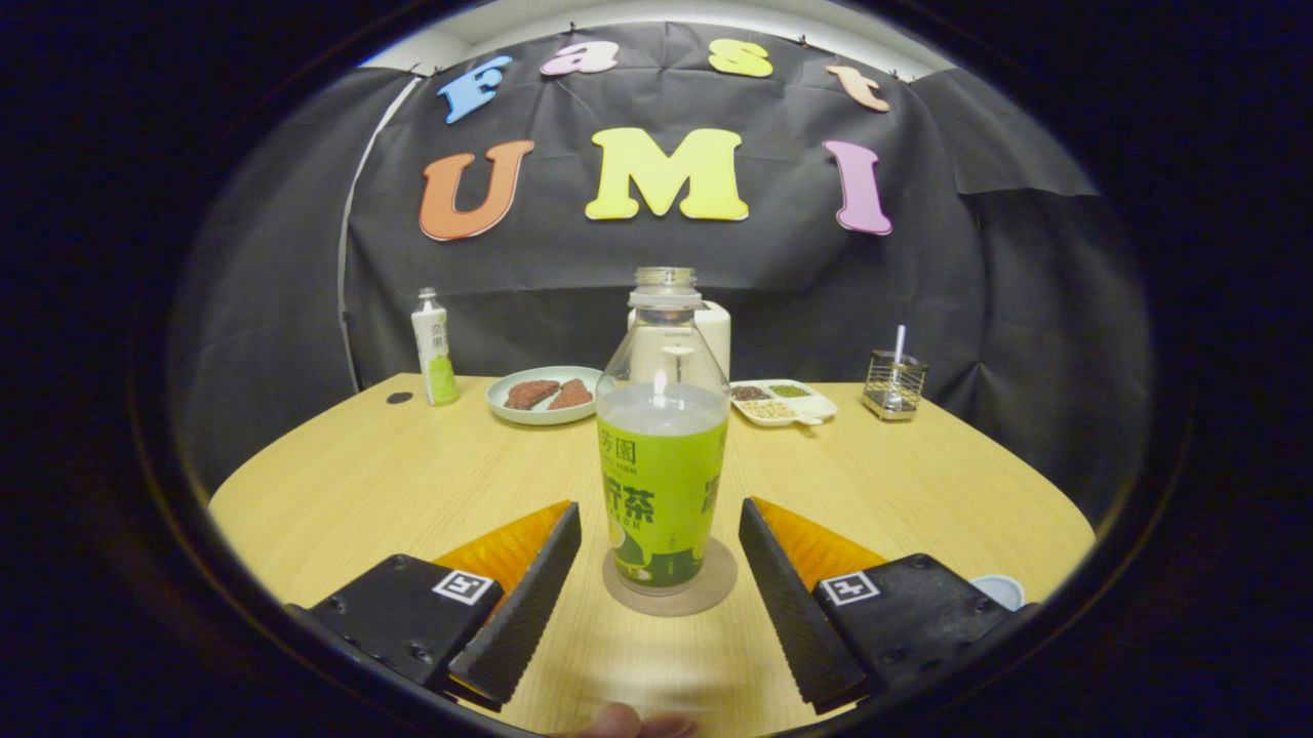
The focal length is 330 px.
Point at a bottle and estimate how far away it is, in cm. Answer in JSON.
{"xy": [663, 387], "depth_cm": 13.4}
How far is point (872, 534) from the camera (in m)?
0.207
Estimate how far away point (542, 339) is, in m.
0.654
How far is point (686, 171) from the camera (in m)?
0.577
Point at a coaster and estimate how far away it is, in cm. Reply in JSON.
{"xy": [713, 582], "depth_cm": 18.2}
